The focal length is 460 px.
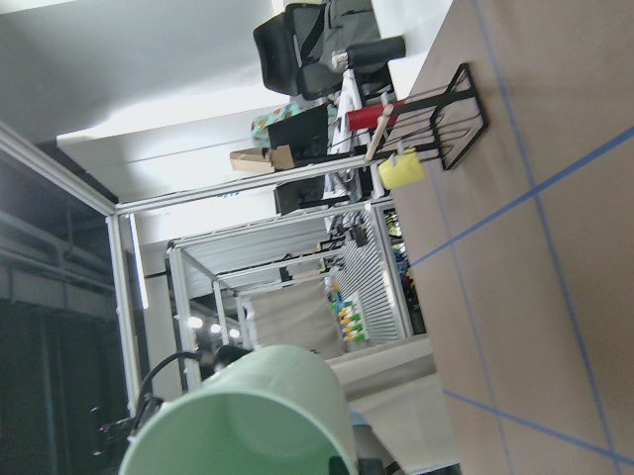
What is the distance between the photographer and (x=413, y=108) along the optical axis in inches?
32.91

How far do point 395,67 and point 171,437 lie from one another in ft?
5.14

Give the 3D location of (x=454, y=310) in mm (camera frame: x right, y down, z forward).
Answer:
(360, 196, 1201)

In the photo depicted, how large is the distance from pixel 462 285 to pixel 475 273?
0.313ft

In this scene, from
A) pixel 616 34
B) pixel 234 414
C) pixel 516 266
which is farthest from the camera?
pixel 516 266

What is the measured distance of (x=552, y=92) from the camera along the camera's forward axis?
629 mm

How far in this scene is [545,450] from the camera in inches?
33.99

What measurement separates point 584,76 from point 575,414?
1.735 ft

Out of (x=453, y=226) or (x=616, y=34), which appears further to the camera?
(x=453, y=226)

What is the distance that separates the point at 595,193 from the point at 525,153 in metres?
0.16

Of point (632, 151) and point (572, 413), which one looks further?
point (572, 413)

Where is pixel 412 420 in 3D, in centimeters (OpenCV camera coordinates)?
(39.9, 77.3, 191.3)

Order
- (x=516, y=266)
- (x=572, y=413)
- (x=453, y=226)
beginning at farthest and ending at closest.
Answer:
(x=453, y=226), (x=516, y=266), (x=572, y=413)

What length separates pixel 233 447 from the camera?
0.20 m

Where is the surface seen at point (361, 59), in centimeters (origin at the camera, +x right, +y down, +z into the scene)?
(14.0, -56.3, 146.1)

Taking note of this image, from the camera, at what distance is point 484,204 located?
0.90m

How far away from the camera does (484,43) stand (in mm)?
775

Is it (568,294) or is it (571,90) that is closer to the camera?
(571,90)

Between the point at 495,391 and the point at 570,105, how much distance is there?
68.8 centimetres

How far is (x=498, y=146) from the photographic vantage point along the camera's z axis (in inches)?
31.66

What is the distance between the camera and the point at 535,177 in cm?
71.2

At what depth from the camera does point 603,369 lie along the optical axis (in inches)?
25.52

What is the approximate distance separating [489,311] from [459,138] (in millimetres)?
374
